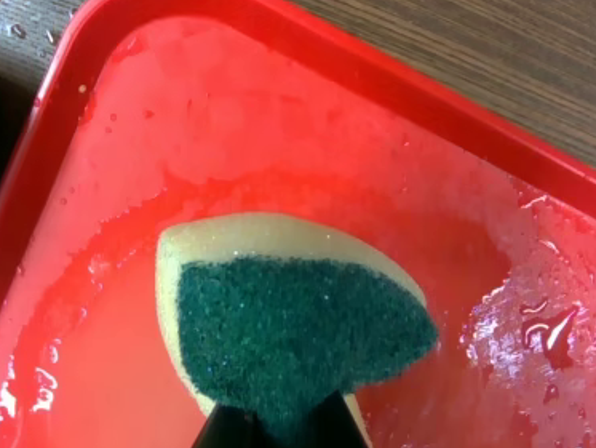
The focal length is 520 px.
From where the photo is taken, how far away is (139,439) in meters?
0.220

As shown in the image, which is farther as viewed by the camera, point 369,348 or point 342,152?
point 342,152

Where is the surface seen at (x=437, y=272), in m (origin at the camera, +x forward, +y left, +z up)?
(0.227, -0.060, -0.021)

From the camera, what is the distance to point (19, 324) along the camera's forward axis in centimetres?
20.4

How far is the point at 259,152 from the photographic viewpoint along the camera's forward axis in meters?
0.207

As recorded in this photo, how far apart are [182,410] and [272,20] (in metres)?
0.163

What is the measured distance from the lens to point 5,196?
0.600ft

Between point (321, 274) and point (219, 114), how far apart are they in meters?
0.134

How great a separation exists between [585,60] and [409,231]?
0.351 feet

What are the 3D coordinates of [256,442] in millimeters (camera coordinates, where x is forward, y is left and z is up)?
(79, 6, -33)

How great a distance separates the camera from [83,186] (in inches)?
7.82

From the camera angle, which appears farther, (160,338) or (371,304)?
(160,338)

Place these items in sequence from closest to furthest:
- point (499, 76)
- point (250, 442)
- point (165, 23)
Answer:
point (250, 442) < point (165, 23) < point (499, 76)

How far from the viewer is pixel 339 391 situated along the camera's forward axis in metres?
0.084

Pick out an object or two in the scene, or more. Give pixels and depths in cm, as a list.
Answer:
- yellow-green sponge (299, 320): 8.2 cm

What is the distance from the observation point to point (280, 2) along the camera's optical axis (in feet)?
0.617

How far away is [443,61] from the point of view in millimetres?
216

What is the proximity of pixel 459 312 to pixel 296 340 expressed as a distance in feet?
0.553
